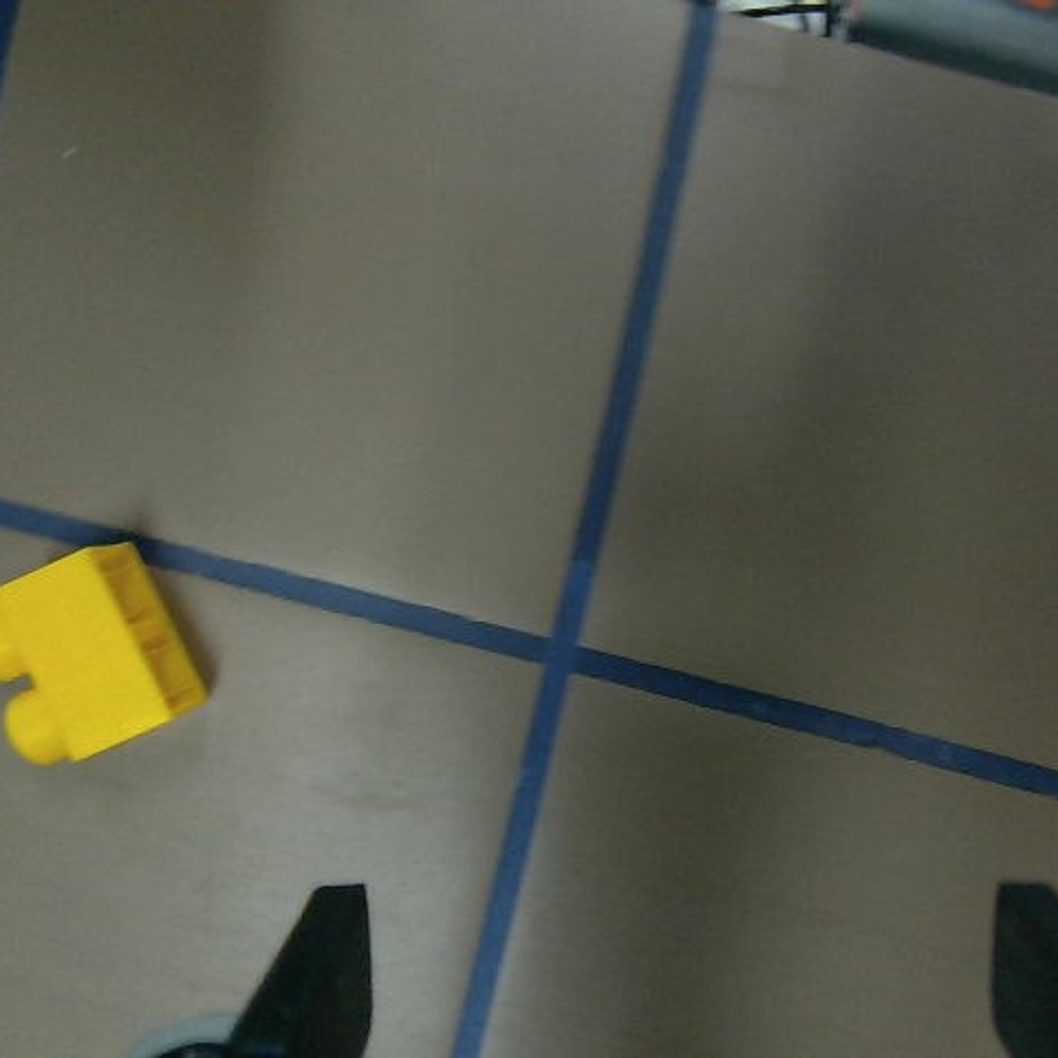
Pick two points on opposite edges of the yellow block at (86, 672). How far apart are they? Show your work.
True span ≈ 6.5 cm
Endpoints: (36, 572), (121, 741)
Span in pixels = √((121 - 36)² + (741 - 572)²) = 189 px
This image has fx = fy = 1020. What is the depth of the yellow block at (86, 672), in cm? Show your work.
Distance = focal length × true span / span in pixels = 1020 × 6.5 / 189 = 35.1 cm
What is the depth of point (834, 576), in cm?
38.7
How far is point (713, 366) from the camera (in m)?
0.39
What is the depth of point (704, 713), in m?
0.39
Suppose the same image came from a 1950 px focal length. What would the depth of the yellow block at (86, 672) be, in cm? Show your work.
Distance = focal length × true span / span in pixels = 1950 × 6.5 / 189 = 67.1 cm
